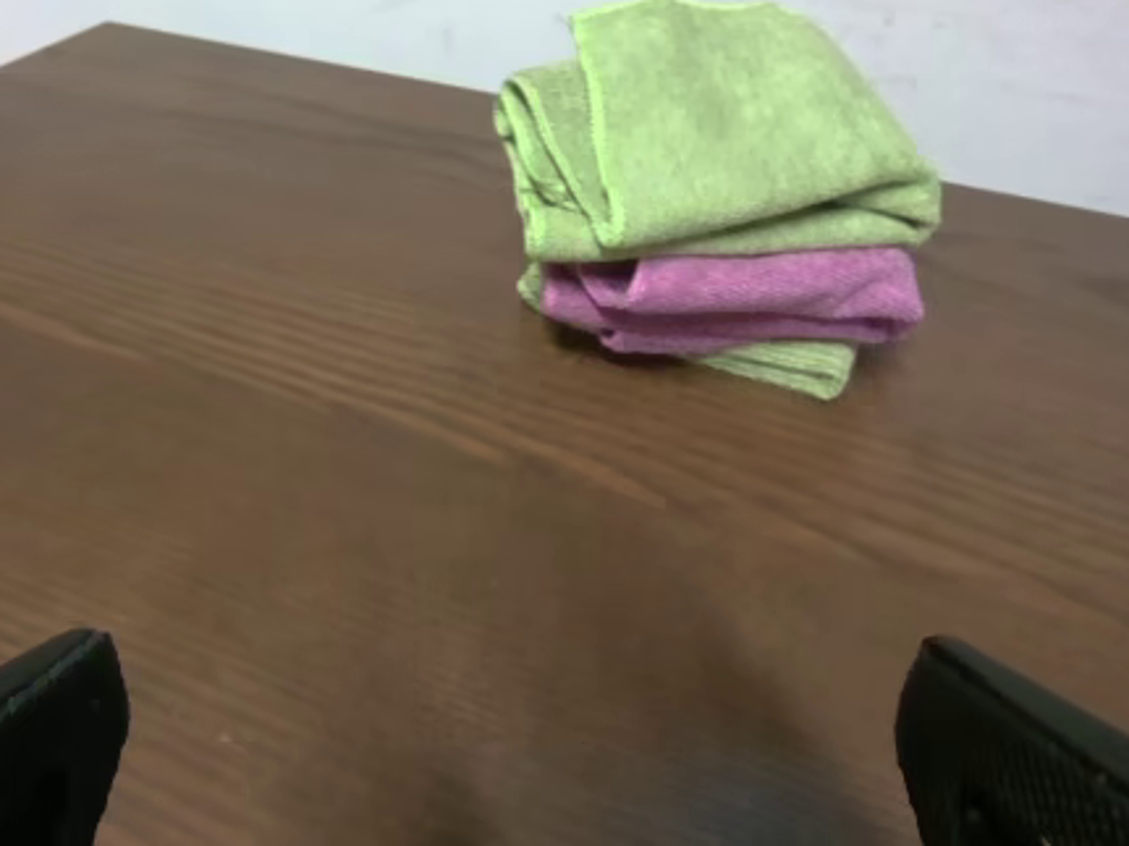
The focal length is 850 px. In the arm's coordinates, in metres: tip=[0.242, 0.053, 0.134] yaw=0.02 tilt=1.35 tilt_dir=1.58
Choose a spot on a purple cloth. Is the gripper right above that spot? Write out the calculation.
Purple cloth: pixel (664, 305)
Spot straight below the gripper: below the image
Gap right in the image ≈ 0.067 m
Gap up in the image ≈ 0.215 m
Image right, in the arm's axes = (cos(yaw), sin(yaw)) = (cos(0.02), sin(0.02)) = (1.000, 0.020)
Image up, in the arm's axes = (-sin(yaw), cos(yaw)) = (-0.020, 1.000)
Move = gap right × image right + gap up × image up = 0.067 × (1.000, 0.020) + 0.215 × (-0.020, 1.000) = (0.063, 0.216) m
New position = tip + move = (0.242, 0.053) + (0.063, 0.216) = (0.305, 0.269) m
Distance to move = √(0.063² + 0.216²) = 0.225 m
Lined up (within 0.02 m)? 0.225 ≥ 0.02, so no
